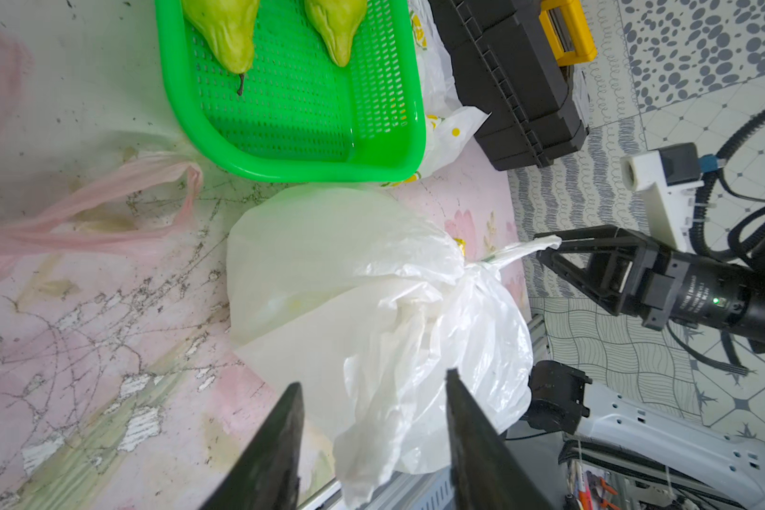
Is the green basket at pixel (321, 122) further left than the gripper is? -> Yes.
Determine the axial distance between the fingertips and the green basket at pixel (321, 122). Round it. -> 34 centimetres.
